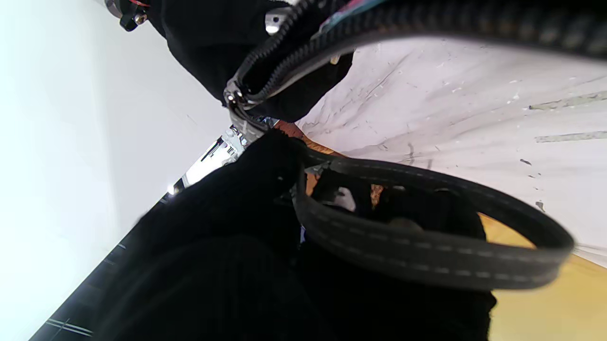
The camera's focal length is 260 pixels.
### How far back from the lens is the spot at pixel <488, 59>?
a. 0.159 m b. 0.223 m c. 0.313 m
b.

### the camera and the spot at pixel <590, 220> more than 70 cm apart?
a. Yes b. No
b.

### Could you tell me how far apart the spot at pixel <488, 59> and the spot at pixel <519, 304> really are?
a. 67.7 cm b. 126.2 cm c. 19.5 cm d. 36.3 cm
d.

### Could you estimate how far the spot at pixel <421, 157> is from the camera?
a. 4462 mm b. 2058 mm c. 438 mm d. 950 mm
c.

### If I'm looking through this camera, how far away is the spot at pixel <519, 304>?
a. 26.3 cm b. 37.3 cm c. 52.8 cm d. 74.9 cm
b.

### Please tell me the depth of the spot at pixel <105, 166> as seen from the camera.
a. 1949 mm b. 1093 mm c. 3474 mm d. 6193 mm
b.

